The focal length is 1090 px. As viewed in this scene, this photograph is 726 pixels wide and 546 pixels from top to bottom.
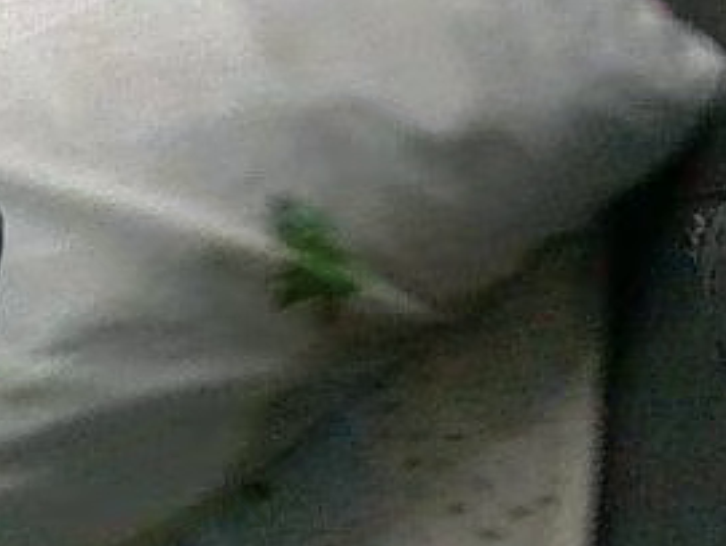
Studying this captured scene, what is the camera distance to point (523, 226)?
1.554 ft

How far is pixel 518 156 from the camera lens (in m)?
0.45

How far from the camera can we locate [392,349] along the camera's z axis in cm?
44.3

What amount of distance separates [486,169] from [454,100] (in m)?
0.03

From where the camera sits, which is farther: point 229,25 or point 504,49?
point 504,49

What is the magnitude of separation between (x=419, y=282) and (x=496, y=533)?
0.12m

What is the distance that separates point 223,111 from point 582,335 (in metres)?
0.26

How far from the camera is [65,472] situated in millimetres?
322

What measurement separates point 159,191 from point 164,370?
5.7cm

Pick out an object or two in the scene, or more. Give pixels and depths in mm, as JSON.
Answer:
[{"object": "pillow", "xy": [293, 78], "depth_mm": 391}]

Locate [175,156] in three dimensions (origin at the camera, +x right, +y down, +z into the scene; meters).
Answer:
(-0.062, -0.039, 0.356)

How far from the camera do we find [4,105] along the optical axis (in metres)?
0.34

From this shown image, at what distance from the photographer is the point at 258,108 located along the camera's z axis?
37.9 cm

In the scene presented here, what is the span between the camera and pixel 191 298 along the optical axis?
0.35 metres

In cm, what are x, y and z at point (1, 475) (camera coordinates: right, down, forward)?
(-10.1, 5.6, 30.5)

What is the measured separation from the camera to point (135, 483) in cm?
35.0
